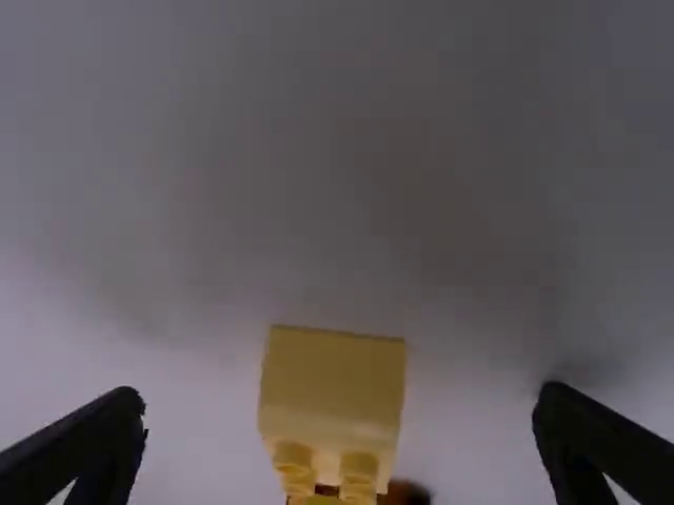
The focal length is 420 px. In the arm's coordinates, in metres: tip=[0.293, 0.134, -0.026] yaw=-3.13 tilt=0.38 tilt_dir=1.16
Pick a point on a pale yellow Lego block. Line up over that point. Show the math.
Pale yellow Lego block: at (332, 384)
Where the gripper would land: (341, 408)
Offset right in the image ≈ -0.002 m
Offset up in the image ≈ 0.007 m
Image right, in the arm's axes = (cos(yaw), sin(yaw)) = (cos(-3.13), sin(-3.13)) = (-1.000, -0.012)
Image up, in the arm's axes = (-sin(yaw), cos(yaw)) = (0.012, -1.000)
Move = offset right · image right + offset up · image up = -0.002 · (-1.000, -0.012) + 0.007 · (0.012, -1.000) = (0.002, -0.007) m
Goal = tip + move = (0.293, 0.134) + (0.002, -0.007) = (0.295, 0.127) m
Distance to move = √(0.002² + (-0.007)²) = 0.007 m
Lined up already (within 0.02 m)? 0.007 < 0.02, so yes
